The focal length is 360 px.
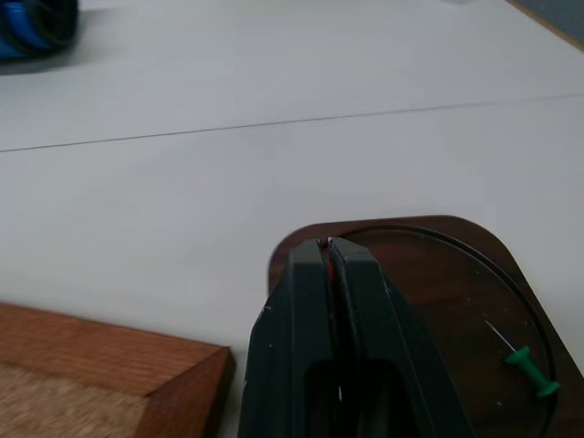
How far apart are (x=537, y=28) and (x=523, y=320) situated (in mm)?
326

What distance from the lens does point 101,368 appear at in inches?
4.53

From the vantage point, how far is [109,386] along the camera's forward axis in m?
0.11

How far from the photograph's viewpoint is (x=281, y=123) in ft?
0.75

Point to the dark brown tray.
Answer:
(429, 275)

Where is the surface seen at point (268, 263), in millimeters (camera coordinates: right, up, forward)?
(-8, -19, 152)

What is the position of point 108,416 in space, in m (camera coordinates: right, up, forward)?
(-0.054, -0.059, 0.106)

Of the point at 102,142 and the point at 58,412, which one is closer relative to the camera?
the point at 58,412

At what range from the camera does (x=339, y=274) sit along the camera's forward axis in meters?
0.08

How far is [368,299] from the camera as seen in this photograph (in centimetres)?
6.7

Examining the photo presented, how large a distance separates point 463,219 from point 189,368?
130mm

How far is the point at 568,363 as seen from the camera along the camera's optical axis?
0.401 feet

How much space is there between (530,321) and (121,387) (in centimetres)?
14.1

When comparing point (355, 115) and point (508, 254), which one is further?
point (355, 115)

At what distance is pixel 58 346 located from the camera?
0.12m

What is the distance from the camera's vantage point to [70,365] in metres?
0.12

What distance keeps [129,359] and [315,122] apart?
17.0 cm

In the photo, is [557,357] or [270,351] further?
[557,357]
